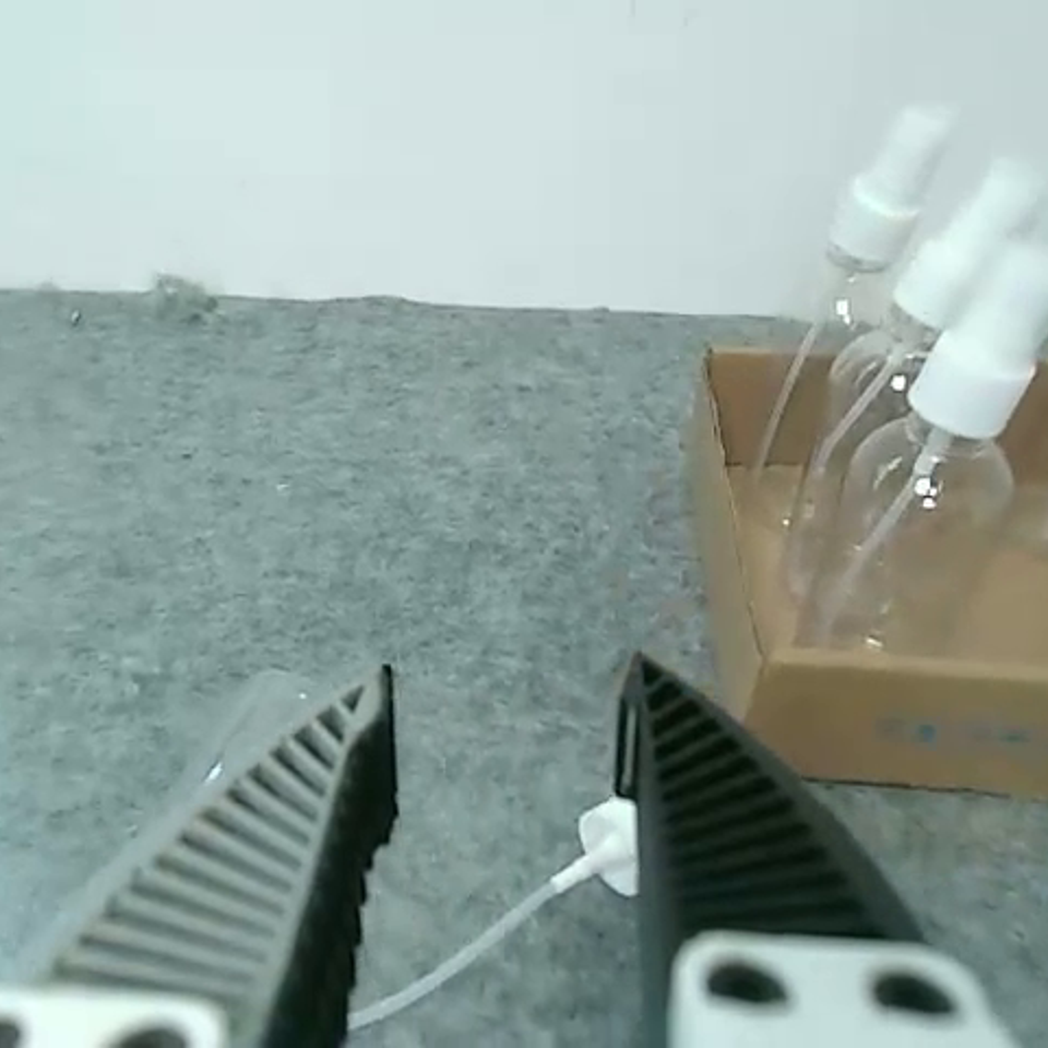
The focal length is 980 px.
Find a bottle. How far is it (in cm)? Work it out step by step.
Pixel: (929, 490)
Edge pixels: (876, 430), (1012, 476)
Size in the image = √((1012 - 876)² + (476 - 430)²) = 144 px
Physical size ≈ 3.6 cm
Depth = focal length × physical size / size in the image = 980 × 3.6 / 144 = 24.5 cm
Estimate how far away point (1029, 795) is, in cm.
28.5
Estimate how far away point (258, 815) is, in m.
0.096
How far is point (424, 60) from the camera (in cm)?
43.3
